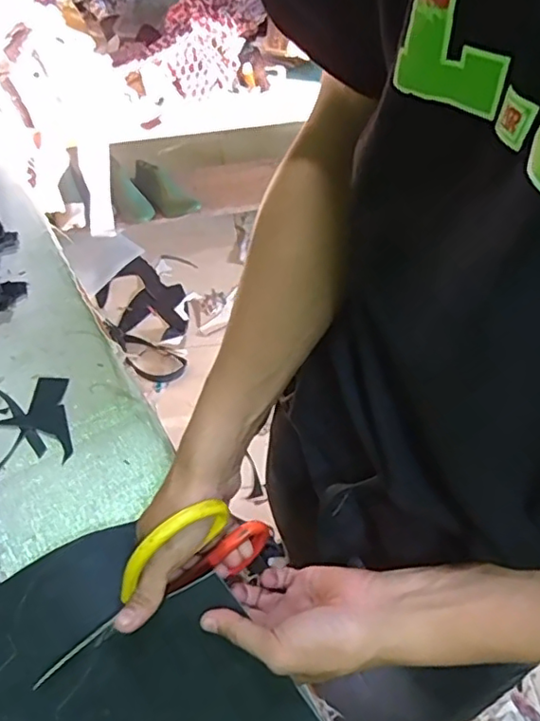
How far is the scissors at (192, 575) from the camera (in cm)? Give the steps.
Edge pixels: (32, 687), (277, 547)
Actual span across the view ≈ 20.8 cm
Span in pixels = √((277 - 32)² + (687 - 547)²) = 282 px
Focal length ≈ 600 px
Depth = focal length · actual span / span in pixels = 600 · 20.8 / 282 = 44.3 cm
